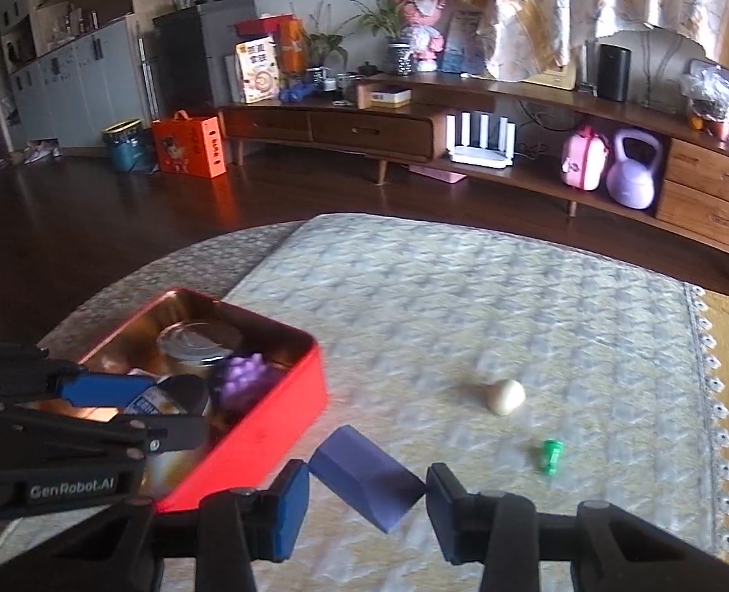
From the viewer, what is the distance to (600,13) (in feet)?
4.137

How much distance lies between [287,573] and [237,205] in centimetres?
187.1

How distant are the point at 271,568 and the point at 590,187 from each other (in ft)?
5.199

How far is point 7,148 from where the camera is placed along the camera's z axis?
157.03 inches

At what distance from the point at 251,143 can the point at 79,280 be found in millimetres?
1188

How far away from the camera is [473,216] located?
174.0cm

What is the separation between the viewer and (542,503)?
0.296m

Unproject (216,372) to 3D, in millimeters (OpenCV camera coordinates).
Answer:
(-119, 59, 366)

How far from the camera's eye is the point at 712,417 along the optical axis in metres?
0.338

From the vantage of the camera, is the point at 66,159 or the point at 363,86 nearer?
the point at 363,86

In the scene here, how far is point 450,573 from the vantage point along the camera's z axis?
0.851ft

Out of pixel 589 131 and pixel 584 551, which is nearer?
pixel 584 551

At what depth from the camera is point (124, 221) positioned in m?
2.036

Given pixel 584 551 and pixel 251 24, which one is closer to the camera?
pixel 584 551

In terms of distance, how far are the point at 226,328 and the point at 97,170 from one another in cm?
309.3

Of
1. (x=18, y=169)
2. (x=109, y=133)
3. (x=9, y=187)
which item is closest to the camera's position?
(x=109, y=133)

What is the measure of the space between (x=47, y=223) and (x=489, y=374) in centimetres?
266.8

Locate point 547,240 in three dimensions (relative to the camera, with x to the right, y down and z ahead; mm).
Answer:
(628, -205, 1565)

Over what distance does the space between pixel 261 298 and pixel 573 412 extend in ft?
1.126

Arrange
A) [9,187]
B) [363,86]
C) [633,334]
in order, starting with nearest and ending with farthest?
[633,334] < [363,86] < [9,187]

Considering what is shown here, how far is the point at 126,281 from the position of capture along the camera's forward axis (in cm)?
59.6

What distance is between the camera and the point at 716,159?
1.144 m

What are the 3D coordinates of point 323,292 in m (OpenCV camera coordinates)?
(-0.045, -0.004, 0.525)
